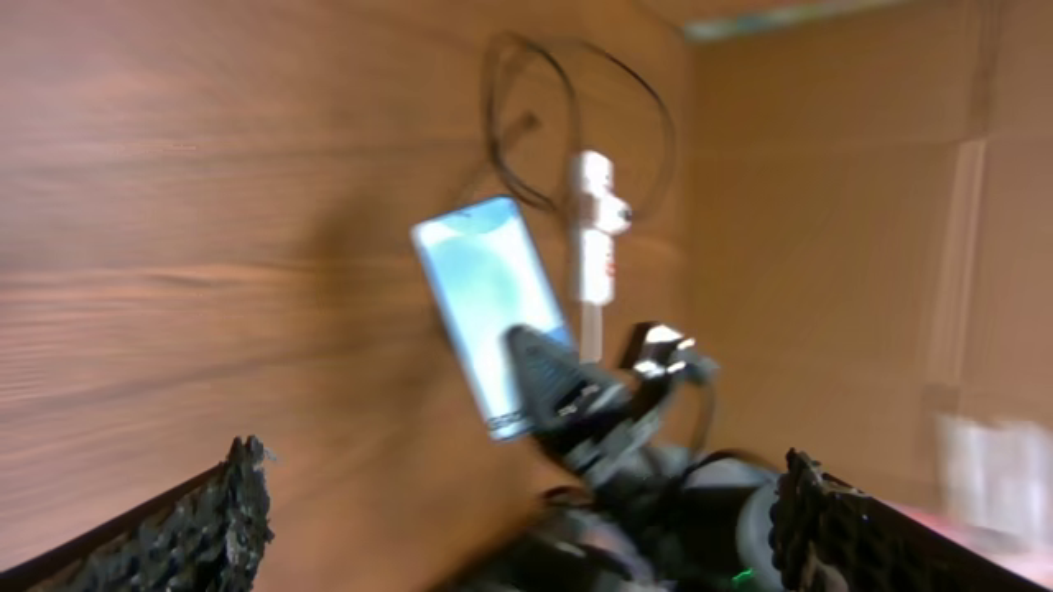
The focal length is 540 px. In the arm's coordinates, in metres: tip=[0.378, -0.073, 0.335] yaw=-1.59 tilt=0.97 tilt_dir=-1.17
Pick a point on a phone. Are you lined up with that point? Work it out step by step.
Phone: pixel (473, 244)
Going straight down, the gripper lands at: (36, 309)
Error right in the picture: about 0.203 m
Error up in the picture: about 0.038 m
Picture right, in the arm's axes = (cos(yaw), sin(yaw)) = (cos(-1.59), sin(-1.59)) = (-0.019, -1.000)
Picture up, in the arm's axes = (-sin(yaw), cos(yaw)) = (1.000, -0.019)
Move = error right * picture right + error up * picture up = 0.203 * (-0.019, -1.000) + 0.038 * (1.000, -0.019) = (0.034, -0.204) m
Goal = tip + move = (0.378, -0.073) + (0.034, -0.204) = (0.412, -0.277) m
Distance to move = sqrt(0.034^2 + (-0.204)^2) = 0.207 m
Lined up (within 0.02 m)? 0.207 >= 0.02, so no
